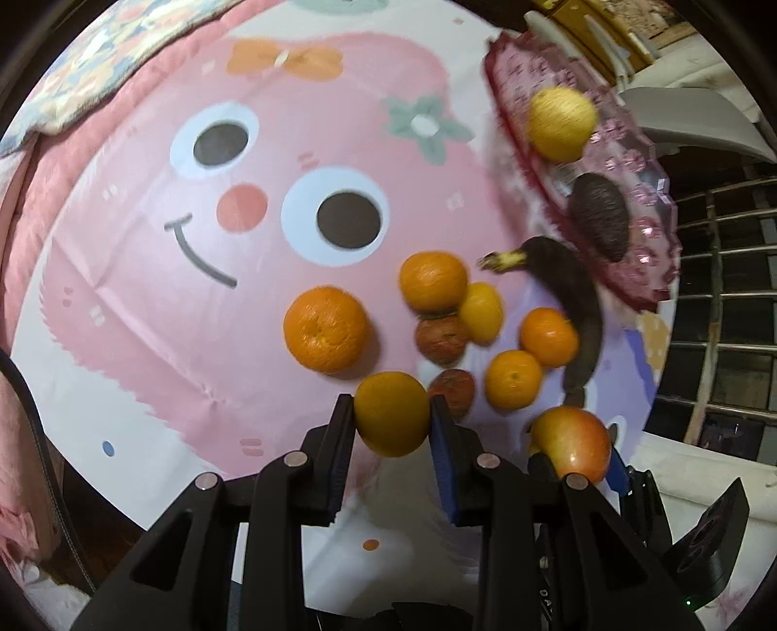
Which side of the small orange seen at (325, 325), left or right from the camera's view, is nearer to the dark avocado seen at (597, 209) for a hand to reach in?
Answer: right
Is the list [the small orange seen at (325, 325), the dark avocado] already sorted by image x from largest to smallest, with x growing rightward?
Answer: no
